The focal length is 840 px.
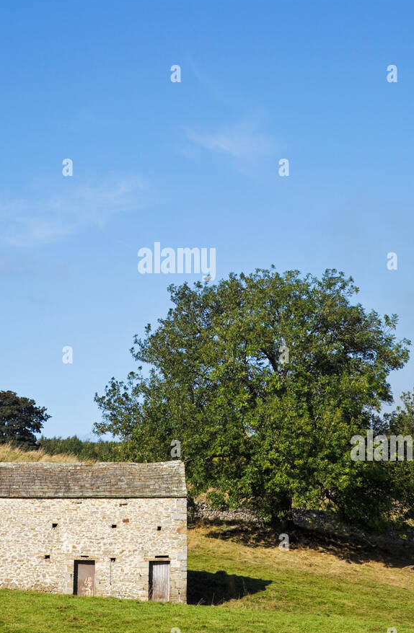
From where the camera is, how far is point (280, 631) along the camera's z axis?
26.7 metres

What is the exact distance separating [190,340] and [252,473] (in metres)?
11.0

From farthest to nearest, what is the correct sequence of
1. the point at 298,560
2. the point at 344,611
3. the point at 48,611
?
the point at 298,560 > the point at 344,611 > the point at 48,611

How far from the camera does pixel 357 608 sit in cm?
3267

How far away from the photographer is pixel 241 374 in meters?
42.3

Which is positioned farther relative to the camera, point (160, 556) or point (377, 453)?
point (377, 453)

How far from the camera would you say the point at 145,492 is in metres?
30.9

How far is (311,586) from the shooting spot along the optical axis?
3585cm

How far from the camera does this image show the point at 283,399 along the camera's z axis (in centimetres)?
4043

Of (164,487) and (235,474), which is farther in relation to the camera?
(235,474)

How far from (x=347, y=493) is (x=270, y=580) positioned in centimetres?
656

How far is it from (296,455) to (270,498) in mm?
4869

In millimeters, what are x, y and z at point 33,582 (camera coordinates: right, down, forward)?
(-6321, 9689, 30662)

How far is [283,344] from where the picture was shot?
4244 cm

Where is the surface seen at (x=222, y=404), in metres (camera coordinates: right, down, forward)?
(0.76, 4.35, 41.80)

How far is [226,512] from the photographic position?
162 feet

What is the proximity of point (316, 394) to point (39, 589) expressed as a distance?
54.2 feet

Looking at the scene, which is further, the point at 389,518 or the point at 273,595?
the point at 389,518

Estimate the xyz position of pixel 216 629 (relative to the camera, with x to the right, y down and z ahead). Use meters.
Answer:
(0.29, 9.72, 26.34)

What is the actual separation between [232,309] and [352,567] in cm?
1413

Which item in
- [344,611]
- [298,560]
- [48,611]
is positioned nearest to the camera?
[48,611]

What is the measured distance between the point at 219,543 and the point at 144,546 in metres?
13.1

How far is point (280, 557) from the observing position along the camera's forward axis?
40702 mm
